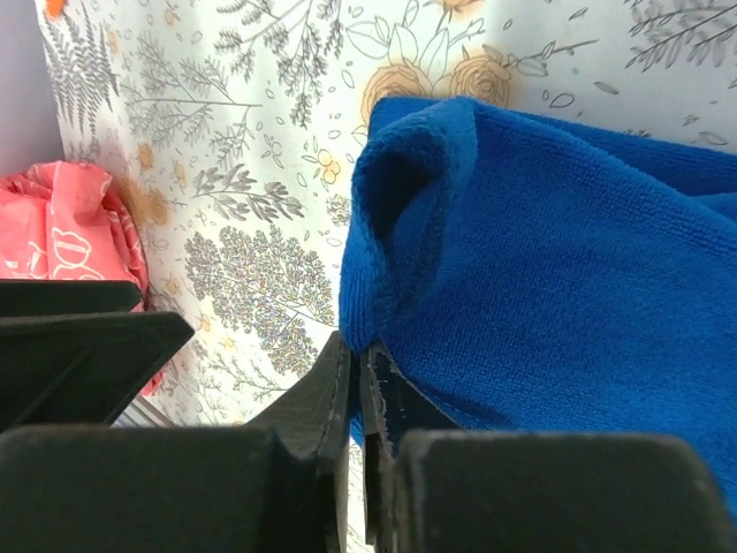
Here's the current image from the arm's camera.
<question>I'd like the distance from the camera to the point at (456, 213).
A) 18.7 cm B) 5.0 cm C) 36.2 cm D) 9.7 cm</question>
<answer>A)</answer>
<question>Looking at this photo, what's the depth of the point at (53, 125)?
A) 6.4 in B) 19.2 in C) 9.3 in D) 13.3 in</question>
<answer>B)</answer>
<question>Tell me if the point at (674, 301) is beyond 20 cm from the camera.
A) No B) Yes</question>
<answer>A)</answer>
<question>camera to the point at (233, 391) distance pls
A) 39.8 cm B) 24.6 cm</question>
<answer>A)</answer>
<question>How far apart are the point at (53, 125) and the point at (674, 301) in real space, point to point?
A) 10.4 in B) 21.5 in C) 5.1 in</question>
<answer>B)</answer>
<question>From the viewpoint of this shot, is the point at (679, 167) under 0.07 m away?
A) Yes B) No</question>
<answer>B)</answer>
